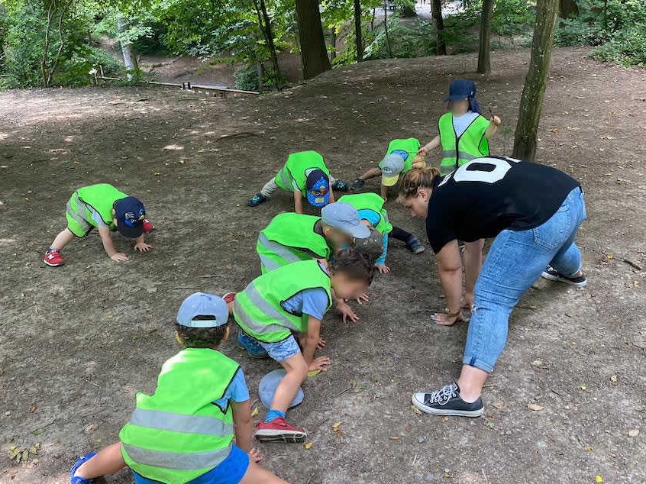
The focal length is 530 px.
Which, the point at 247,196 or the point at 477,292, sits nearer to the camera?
the point at 477,292

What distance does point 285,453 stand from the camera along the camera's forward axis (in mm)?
2726

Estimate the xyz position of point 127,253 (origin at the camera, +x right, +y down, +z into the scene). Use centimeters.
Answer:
(-179, 10, 490)

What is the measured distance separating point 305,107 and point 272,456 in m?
7.68

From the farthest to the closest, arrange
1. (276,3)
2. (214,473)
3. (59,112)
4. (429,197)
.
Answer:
(276,3), (59,112), (429,197), (214,473)

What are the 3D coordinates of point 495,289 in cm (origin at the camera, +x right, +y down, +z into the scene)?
(95, 26, 290)

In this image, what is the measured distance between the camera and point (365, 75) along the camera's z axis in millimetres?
11671

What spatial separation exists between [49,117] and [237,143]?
14.4 ft

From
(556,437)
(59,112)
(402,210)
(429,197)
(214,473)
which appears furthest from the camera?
(59,112)

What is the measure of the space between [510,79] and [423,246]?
22.3ft

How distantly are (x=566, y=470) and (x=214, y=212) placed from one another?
4112 millimetres

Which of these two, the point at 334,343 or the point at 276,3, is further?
the point at 276,3

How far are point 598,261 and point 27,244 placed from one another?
509 centimetres

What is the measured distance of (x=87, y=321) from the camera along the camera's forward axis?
3.93 m

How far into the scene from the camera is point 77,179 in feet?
21.9

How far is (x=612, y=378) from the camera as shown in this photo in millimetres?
3009

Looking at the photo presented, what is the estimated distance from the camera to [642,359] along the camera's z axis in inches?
123

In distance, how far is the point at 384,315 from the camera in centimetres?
380

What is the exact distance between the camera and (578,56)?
38.2 ft

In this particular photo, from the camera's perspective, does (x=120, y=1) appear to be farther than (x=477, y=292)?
Yes

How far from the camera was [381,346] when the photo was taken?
3.47m

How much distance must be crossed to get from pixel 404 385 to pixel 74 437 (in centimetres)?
184

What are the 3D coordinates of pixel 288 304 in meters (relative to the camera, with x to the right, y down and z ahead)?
(-0.19, 0.35, 2.96)
